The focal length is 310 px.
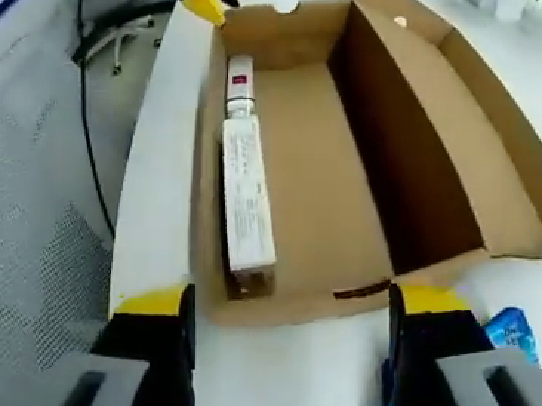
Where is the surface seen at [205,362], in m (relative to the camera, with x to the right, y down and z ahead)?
(-0.050, 0.120, 0.209)

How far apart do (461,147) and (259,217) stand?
0.149 m

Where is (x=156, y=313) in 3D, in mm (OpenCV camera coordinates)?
(-37, 36, 91)

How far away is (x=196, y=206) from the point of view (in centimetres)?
27.2

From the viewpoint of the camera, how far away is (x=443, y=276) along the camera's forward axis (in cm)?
14.3

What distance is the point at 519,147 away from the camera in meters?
0.239

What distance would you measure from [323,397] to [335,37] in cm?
35.4

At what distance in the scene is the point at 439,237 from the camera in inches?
7.33

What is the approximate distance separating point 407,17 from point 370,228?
26.1 cm

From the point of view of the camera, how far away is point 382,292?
0.149 metres

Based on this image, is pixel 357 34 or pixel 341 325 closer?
pixel 341 325

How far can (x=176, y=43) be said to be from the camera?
1.333 ft

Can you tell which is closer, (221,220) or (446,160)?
(446,160)

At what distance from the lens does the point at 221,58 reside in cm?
29.3

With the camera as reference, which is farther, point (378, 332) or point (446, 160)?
point (378, 332)

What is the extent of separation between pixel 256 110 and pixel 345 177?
0.120 meters

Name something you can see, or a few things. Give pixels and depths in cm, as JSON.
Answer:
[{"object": "blue soft packet", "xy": [505, 332], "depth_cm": 15.9}, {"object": "box", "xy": [328, 178], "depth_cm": 27.3}]

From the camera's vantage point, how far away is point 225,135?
8.85 inches
